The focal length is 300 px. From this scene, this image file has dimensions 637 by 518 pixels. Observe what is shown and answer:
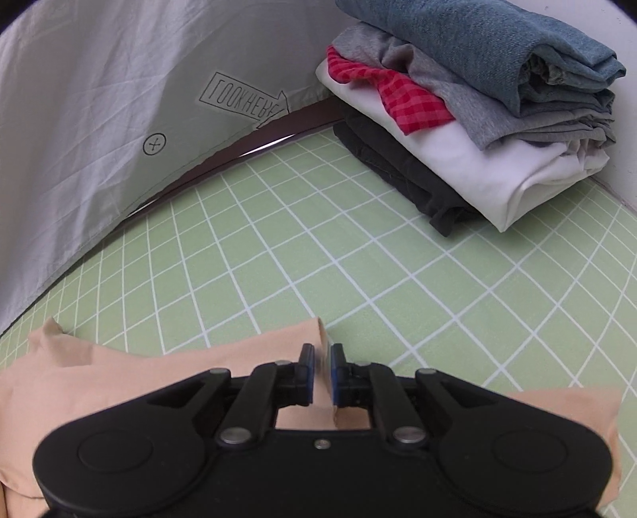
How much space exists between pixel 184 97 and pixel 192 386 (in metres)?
0.31

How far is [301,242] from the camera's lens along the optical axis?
0.838ft

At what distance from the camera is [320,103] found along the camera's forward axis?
1.245ft

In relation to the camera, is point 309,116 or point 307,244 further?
point 309,116

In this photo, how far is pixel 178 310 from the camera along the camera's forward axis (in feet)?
0.75

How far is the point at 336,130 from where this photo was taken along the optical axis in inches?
14.36

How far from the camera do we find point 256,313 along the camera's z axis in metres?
0.21

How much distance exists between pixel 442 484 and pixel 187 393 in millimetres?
70

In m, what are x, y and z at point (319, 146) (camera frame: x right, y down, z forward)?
(-0.008, -0.175, 0.373)

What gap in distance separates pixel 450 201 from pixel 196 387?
0.680ft

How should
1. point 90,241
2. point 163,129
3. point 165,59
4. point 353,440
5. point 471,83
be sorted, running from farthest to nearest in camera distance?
point 90,241 > point 163,129 > point 165,59 > point 471,83 > point 353,440

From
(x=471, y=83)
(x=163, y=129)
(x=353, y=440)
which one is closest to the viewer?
(x=353, y=440)

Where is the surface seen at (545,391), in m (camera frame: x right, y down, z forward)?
(0.134, 0.070, 0.134)

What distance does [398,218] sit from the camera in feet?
0.85

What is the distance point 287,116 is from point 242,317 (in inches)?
11.78

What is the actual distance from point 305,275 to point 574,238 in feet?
0.85

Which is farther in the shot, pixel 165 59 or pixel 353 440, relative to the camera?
pixel 165 59

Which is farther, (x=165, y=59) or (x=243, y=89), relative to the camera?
(x=243, y=89)

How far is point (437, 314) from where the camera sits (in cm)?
19.1

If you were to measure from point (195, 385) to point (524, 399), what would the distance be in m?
0.17

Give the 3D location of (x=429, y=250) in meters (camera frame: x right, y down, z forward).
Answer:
(0.084, -0.021, 0.228)

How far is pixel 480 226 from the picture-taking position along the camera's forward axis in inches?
9.29

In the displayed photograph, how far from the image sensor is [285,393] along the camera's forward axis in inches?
3.62
